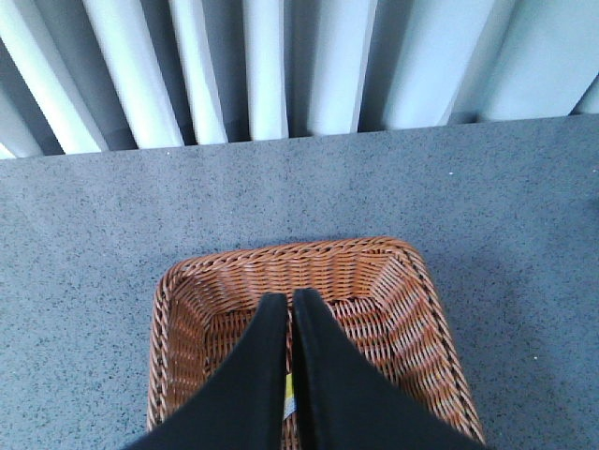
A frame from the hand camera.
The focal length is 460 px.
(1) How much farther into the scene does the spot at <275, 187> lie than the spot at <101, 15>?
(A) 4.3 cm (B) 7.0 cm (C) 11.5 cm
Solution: (C)
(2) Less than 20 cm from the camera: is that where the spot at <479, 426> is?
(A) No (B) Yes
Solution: (A)
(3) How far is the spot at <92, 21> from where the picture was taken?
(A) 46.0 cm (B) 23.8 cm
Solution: (A)
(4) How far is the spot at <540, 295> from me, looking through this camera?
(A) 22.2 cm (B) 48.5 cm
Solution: (B)
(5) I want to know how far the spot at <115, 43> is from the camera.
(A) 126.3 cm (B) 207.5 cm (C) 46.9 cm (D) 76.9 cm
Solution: (C)
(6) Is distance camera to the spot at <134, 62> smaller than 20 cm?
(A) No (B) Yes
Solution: (A)
